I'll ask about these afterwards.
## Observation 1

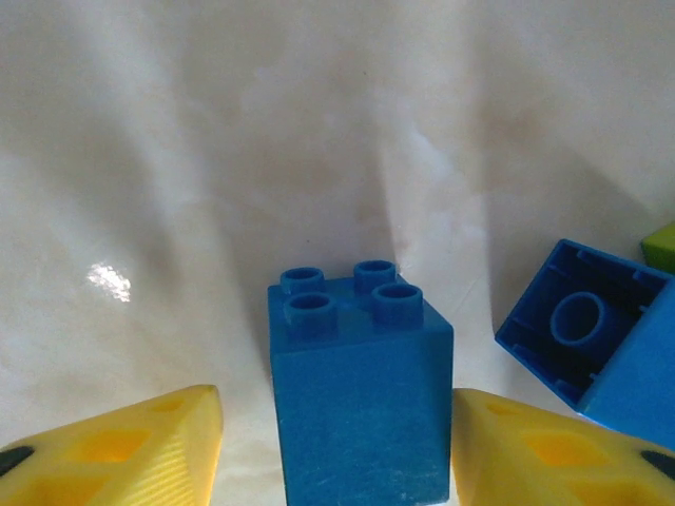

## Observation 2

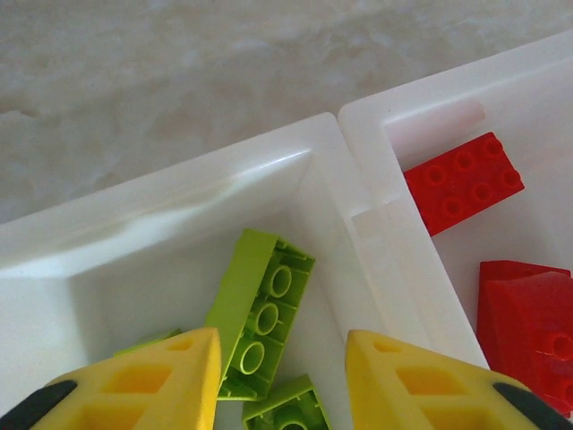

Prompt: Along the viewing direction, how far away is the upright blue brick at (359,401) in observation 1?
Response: 75 millimetres

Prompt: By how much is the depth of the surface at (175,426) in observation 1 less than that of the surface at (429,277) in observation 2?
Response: 26 millimetres

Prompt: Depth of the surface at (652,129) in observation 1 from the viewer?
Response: 101 millimetres

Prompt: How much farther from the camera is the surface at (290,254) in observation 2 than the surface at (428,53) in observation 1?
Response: 63 millimetres

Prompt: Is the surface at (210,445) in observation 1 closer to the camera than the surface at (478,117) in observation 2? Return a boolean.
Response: true

